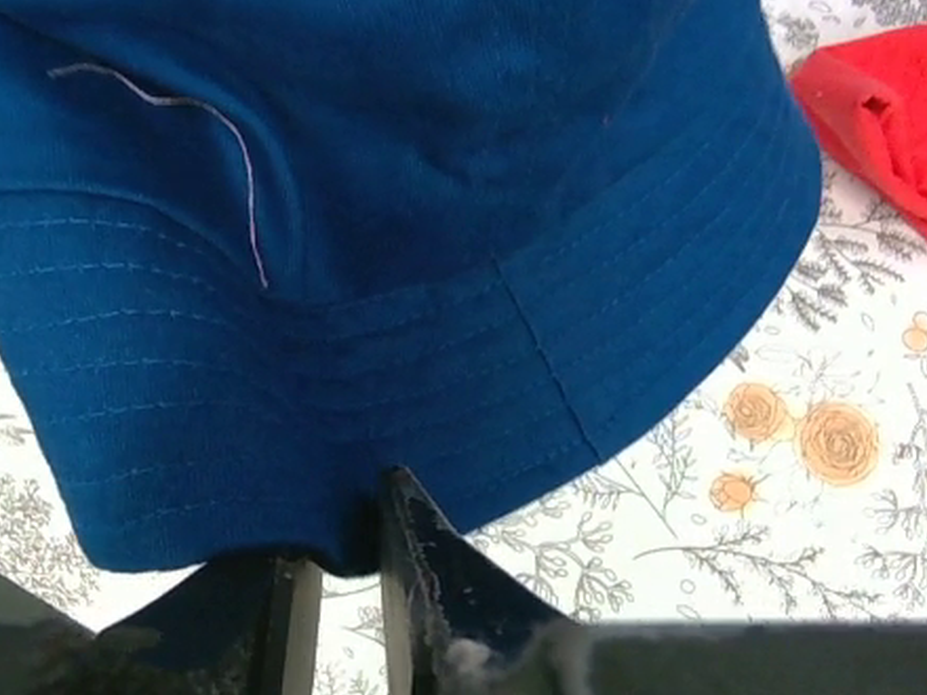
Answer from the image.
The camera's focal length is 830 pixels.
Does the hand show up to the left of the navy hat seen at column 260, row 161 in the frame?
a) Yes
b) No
b
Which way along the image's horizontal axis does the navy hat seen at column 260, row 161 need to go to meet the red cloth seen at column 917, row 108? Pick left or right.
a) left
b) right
b
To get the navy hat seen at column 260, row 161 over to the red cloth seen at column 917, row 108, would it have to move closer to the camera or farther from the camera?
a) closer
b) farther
b
